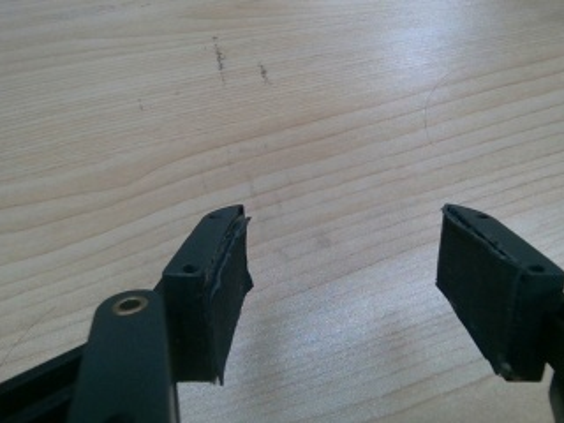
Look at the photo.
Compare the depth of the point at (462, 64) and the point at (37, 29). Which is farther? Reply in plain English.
Farther: the point at (37, 29)
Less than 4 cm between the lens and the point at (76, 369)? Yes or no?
no
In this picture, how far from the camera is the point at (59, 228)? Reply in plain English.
I'd estimate 16.1 cm.
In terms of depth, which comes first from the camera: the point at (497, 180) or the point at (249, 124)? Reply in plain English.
The point at (497, 180) is the nearer one.
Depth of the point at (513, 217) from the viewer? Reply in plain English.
Its depth is about 14.6 cm.
